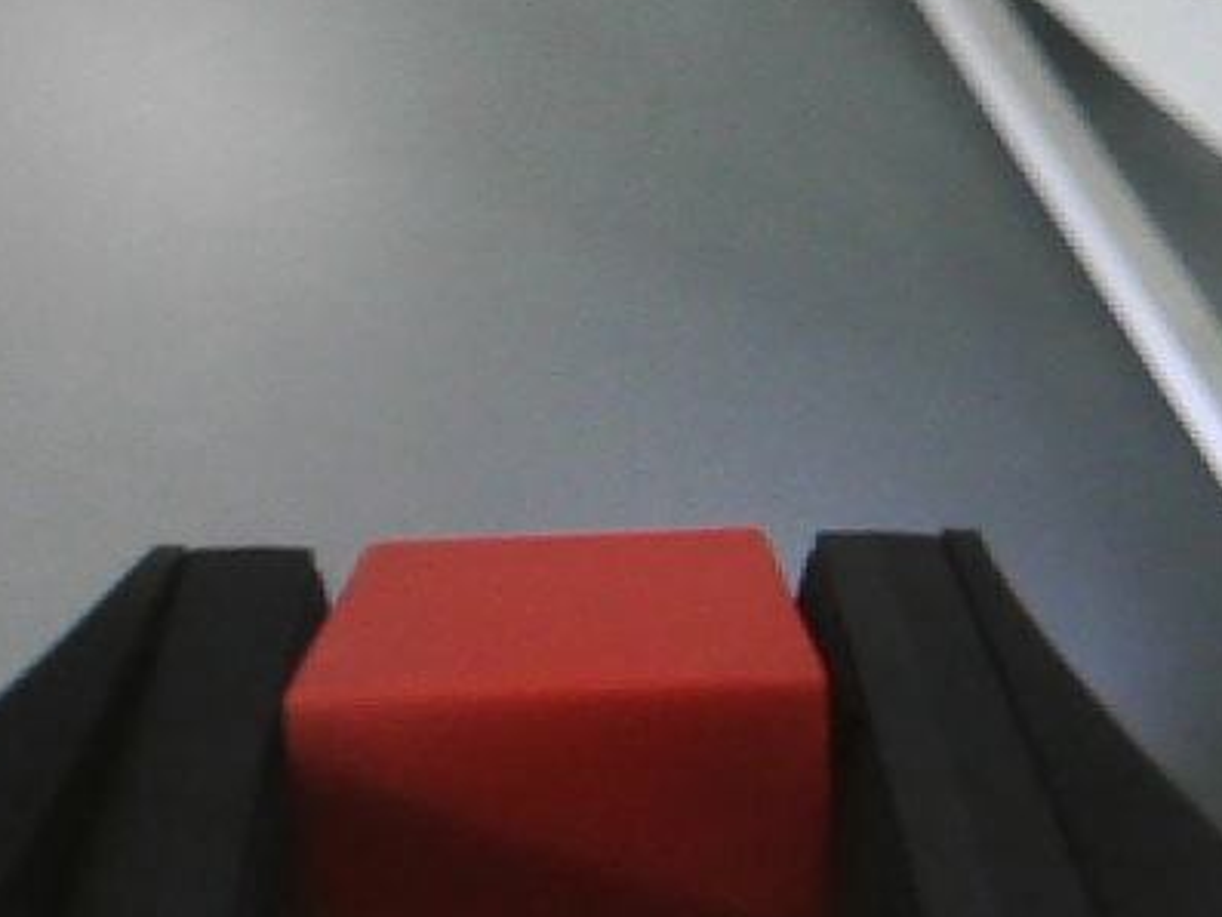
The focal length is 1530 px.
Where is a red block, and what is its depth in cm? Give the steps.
Position in the image: (561, 780)
Opposite edges: (300, 798), (829, 798)
Apparent span = 829 - 300 = 529 px
Actual span: about 3.5 cm
Depth = focal length * actual span / apparent span = 1530 * 3.5 / 529 = 10.1 cm
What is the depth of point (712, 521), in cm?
117.9
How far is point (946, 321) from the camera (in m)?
1.267
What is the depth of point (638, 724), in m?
0.102
